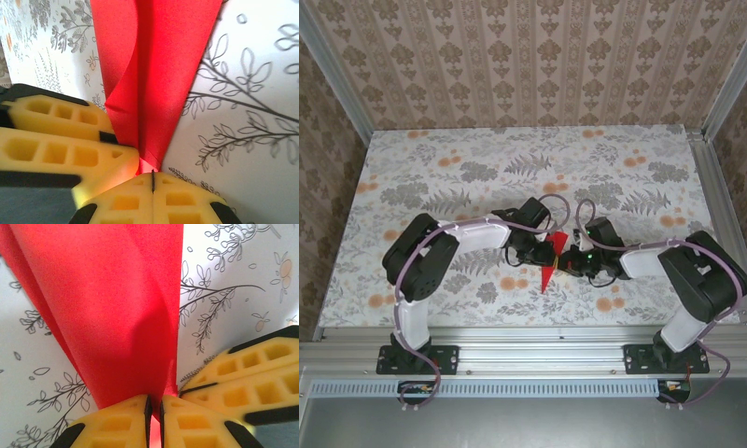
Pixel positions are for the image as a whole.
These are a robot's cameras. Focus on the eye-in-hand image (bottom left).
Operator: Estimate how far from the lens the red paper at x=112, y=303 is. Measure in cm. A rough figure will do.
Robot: approx. 7 cm
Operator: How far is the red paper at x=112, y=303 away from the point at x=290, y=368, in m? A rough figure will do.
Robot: approx. 0.08 m
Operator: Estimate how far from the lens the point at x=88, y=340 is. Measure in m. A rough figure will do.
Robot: approx. 0.07 m
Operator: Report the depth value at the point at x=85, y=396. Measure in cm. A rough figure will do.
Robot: approx. 8 cm
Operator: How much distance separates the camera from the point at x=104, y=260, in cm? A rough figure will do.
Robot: approx. 7 cm
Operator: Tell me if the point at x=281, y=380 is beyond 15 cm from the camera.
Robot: no
